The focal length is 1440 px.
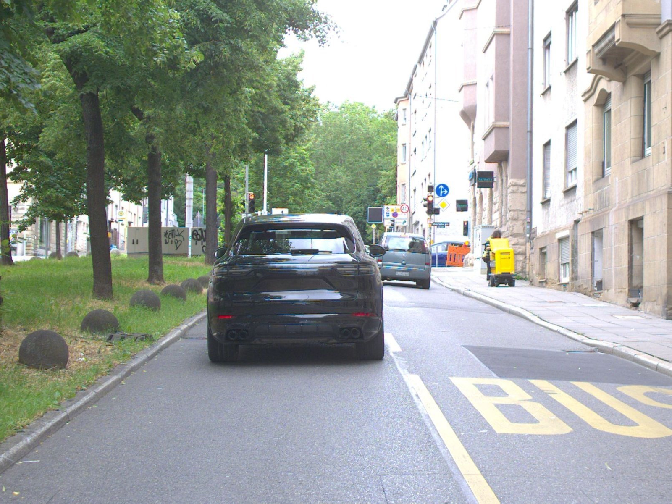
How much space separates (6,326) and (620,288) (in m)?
18.5

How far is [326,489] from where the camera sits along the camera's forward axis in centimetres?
845

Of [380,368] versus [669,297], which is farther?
[669,297]

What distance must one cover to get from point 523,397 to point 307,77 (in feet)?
123

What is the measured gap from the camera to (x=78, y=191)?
38.6 meters

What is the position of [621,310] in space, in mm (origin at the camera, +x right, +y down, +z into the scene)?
(5644, 1152, 28447)

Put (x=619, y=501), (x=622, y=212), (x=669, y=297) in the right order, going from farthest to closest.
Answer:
1. (x=622, y=212)
2. (x=669, y=297)
3. (x=619, y=501)

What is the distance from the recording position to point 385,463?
30.6 ft

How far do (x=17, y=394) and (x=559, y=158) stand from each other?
3162 centimetres

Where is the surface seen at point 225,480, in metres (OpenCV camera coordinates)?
(-0.68, 1.40, 8.86)

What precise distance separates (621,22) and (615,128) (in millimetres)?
5891

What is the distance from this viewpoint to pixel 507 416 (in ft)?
38.3

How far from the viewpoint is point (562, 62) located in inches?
1650

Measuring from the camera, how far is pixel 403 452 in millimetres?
9806

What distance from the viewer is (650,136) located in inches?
1167

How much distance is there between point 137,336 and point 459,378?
480cm

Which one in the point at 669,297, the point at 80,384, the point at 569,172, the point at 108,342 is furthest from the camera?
the point at 569,172

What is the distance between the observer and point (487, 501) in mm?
8063

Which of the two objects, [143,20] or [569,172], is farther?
[569,172]

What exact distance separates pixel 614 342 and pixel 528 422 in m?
9.15

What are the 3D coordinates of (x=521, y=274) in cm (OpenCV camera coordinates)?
(554, 68, 4284)

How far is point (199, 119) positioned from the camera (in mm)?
27261

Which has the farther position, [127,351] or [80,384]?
[127,351]
